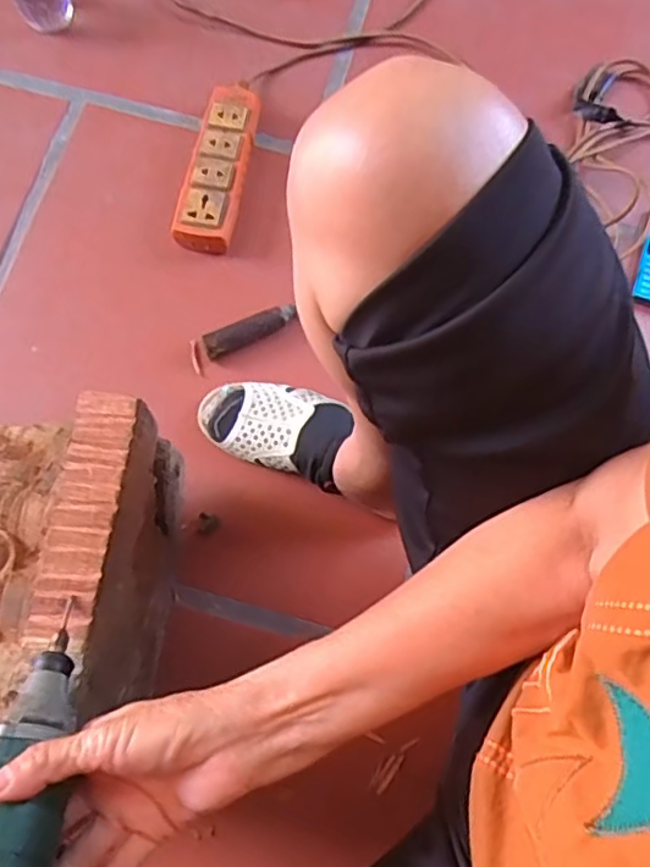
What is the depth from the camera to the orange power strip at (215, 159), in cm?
77.3
